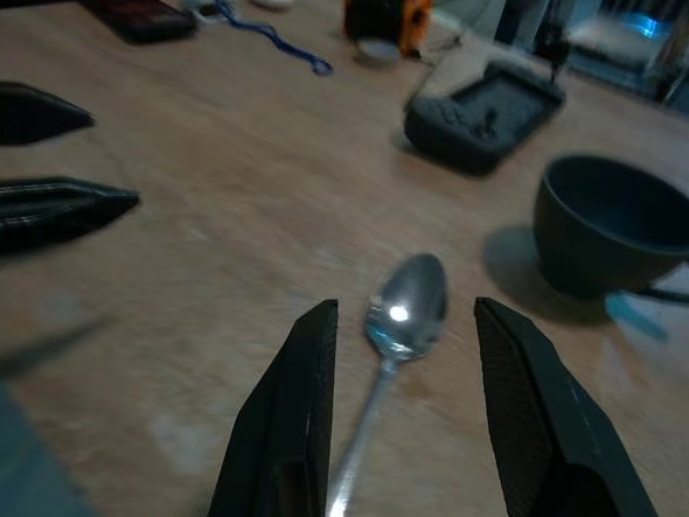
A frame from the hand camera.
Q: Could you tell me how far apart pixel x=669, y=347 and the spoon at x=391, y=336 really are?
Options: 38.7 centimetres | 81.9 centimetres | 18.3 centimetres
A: 18.3 centimetres
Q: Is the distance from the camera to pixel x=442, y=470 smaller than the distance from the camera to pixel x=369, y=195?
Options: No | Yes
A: Yes
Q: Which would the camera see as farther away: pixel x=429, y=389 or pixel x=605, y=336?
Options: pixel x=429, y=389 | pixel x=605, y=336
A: pixel x=605, y=336
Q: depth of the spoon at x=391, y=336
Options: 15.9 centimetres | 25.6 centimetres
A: 25.6 centimetres
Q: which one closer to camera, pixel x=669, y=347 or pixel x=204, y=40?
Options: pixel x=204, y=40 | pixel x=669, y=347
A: pixel x=669, y=347
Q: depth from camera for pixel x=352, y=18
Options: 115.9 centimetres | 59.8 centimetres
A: 59.8 centimetres
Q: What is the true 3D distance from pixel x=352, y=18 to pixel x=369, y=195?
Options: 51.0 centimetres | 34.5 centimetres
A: 34.5 centimetres
